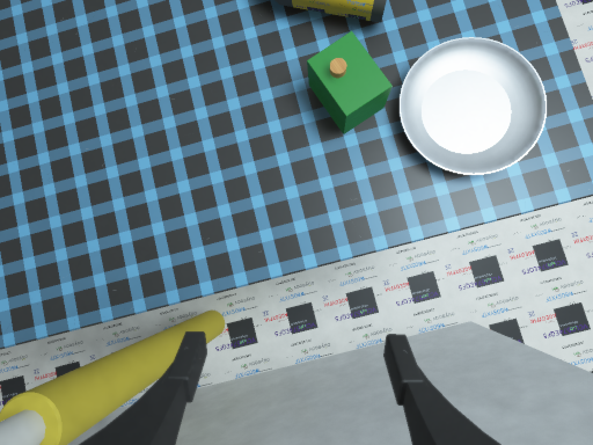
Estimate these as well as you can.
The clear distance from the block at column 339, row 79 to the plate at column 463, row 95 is 1.6 centimeters.
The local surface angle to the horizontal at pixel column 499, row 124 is 0 degrees.
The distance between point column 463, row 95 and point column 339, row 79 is 17.6 centimeters.
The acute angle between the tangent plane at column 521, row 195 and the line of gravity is 90 degrees.
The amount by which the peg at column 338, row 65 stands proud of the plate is 1.0 centimeters.
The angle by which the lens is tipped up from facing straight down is 7 degrees.
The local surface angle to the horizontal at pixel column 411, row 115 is 24 degrees.
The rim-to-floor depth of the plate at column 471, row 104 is 2.0 centimeters.
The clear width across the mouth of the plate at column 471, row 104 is 17.6 centimeters.
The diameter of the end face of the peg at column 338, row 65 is 1.9 centimeters.
